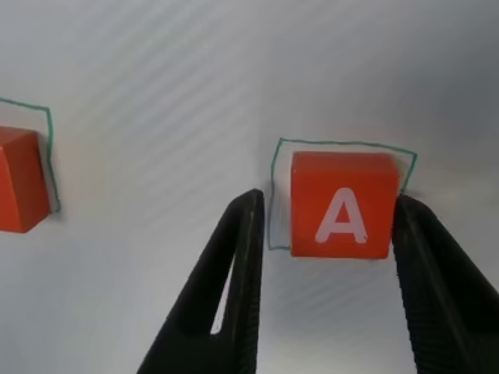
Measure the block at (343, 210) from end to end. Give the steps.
Real size ≈ 3.1 cm
Edges: (342, 258), (345, 153)
Size in the image = sqrt((345 - 342)^2 + (258 - 153)^2) = 105 px
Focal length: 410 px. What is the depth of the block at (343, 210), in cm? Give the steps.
Distance = focal length * real size / size in the image = 410 * 3.1 / 105 = 12.1 cm
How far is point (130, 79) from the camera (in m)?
0.116
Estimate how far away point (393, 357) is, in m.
0.161
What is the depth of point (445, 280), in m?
0.091
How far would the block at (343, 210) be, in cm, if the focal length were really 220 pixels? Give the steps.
Distance = focal length * real size / size in the image = 220 * 3.1 / 105 = 6.5 cm
